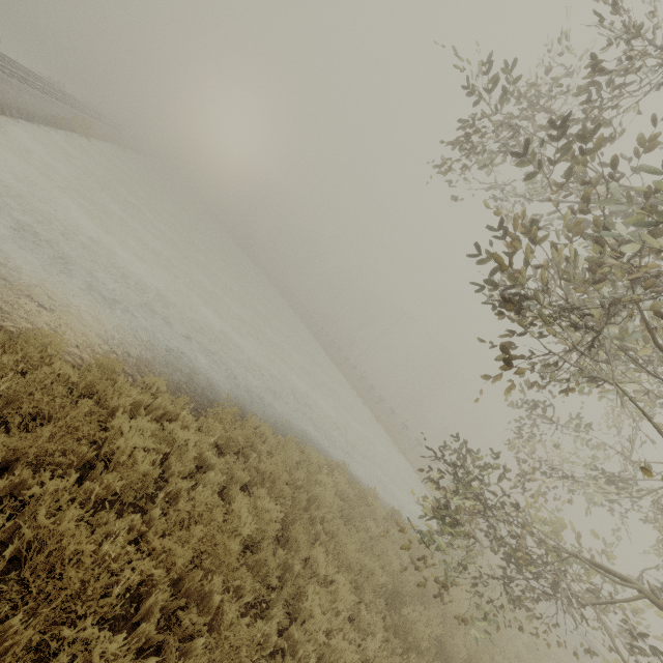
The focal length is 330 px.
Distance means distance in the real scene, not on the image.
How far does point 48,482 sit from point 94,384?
2323 millimetres

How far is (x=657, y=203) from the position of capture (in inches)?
203

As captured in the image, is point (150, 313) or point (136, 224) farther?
point (136, 224)

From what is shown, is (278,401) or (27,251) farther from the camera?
(278,401)

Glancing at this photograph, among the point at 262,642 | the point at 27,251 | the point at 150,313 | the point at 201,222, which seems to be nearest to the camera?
the point at 262,642

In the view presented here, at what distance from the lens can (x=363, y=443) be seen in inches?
695

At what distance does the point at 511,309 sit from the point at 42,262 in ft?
29.7

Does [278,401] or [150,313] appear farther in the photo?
[278,401]

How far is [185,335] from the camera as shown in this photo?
33.8ft

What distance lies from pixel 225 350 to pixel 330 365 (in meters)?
21.5

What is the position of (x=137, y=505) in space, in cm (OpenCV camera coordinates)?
(-254, 227, 433)

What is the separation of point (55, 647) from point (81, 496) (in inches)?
51.8

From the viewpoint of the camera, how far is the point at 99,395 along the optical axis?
4.79 meters

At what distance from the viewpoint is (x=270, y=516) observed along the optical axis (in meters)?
5.61

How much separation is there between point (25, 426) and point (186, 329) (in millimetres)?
6995

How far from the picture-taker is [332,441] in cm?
1327

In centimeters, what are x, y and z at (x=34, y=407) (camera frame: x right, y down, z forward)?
(-372, 95, 415)

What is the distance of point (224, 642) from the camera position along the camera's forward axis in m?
3.43

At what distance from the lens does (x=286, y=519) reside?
5.88m

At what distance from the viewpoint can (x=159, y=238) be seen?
1928 cm

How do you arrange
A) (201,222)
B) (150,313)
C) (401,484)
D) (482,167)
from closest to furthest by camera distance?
1. (482,167)
2. (150,313)
3. (401,484)
4. (201,222)
